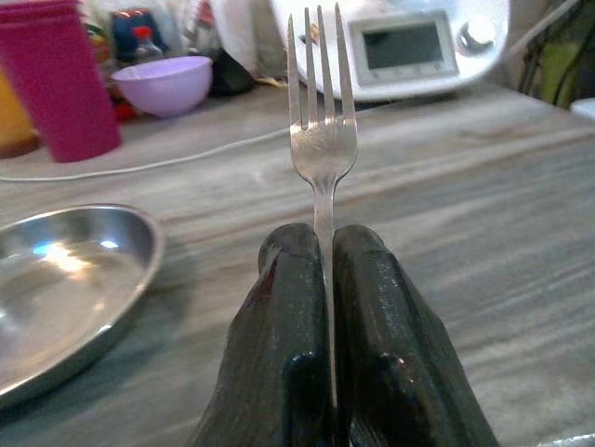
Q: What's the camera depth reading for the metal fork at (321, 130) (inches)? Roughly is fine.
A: 5 inches.
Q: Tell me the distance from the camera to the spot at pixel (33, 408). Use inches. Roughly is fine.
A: 6 inches.
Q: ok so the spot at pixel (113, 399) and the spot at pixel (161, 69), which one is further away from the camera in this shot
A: The spot at pixel (161, 69).
